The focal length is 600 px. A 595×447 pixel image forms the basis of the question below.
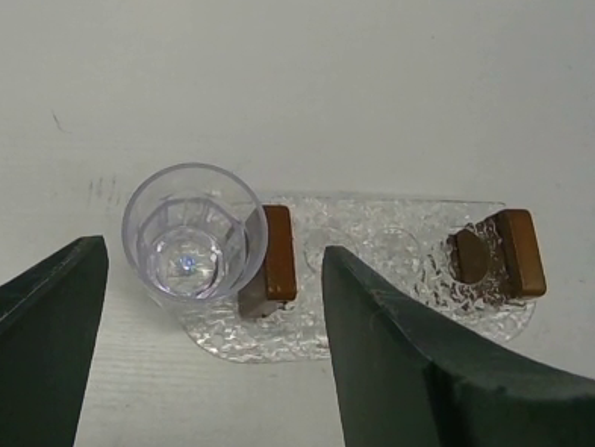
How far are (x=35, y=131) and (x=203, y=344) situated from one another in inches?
7.80

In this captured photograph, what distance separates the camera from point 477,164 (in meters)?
0.523

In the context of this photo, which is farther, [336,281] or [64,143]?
[64,143]

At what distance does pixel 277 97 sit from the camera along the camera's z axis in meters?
0.486

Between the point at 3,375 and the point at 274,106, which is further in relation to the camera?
the point at 274,106

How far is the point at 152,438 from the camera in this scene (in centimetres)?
38.4

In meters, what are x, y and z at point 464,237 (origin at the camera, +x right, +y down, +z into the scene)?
(0.122, 0.009, 0.458)

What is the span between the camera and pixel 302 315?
1.433 ft

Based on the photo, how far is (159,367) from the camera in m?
0.398

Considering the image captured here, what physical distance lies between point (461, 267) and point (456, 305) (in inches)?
1.14

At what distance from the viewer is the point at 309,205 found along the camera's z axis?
18.31 inches

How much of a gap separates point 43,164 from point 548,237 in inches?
16.16

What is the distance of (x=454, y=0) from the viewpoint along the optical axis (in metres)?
0.573

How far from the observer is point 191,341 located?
16.12 inches

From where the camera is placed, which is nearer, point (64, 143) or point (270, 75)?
point (64, 143)

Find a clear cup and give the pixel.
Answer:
[194,234]

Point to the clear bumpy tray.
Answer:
(388, 281)

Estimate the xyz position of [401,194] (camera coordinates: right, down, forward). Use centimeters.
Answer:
(8.3, -2.4, 49.2)

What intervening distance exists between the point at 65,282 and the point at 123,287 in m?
0.304
